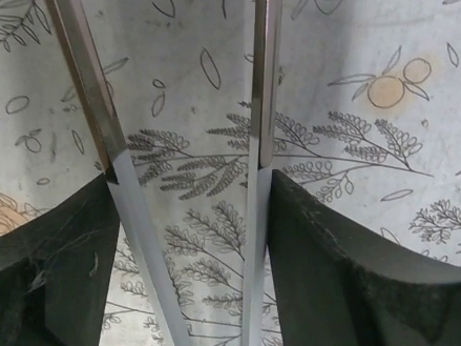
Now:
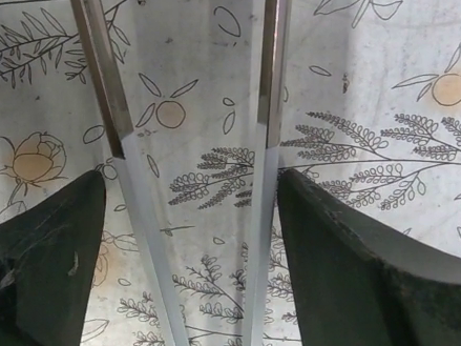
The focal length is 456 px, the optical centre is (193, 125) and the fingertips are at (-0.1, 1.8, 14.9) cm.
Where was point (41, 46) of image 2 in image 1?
out of view
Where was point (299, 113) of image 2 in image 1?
[231, 101]
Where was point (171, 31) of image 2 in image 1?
[102, 4]
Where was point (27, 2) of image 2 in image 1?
out of view
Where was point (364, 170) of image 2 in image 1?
[293, 165]
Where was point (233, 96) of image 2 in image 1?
[164, 78]
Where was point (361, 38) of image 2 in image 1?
[300, 31]
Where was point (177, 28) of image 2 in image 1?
[109, 3]
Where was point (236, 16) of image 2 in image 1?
out of view
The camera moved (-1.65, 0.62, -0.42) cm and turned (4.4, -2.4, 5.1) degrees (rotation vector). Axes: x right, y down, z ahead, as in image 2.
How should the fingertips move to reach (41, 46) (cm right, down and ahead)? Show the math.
Match in image 1: out of view, so can't triangulate
Estimated depth ≈ 13.8 cm
Right of the camera = (x - centre x) × depth / focal length = (41 - 193) × 13.8 / 456 = -4.6 cm
Down from the camera = (y - centre y) × depth / focal length = (46 - 125) × 13.8 / 456 = -2.4 cm
From the fingertips = (right, down, depth) - fingertips = (-4.6, -2.4, 13.8) - (-0.1, 1.8, 14.9) = (-4.5, -4.2, -1.1) cm
Between the fingers? no
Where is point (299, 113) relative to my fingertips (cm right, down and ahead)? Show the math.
Match in image 1: (231, 101)
Lens distortion: small
With the camera's turn undone = (231, 101) rotated by (-4.4, 2.4, -5.1) degrees = (249, 132)
Shift in x = 249 - 299 = -50 px
Pixels from centre = 249 - 193 = 56 px
Depth = (focal length × move right - pixels from centre × move ahead) / shift = (456 × (-1.65) - 56 × (-0.42)) / (-50) = (-752.4 - (-23.52)) / (-50) = -728.88 / (-50) = 14.6 cm
Right of the camera = (x - centre x) × depth / focal length = (299 - 193) × 14.6 / 456 = 3.4 cm
Down from the camera = (y - centre y) × depth / focal length = (113 - 125) × 14.6 / 456 = -0.4 cm
From the fingertips = (right, down, depth) - fingertips = (3.4, -0.4, 14.6) - (-0.1, 1.8, 14.9) = (3.5, -2.2, -0.3) cm
Between the fingers? maybe
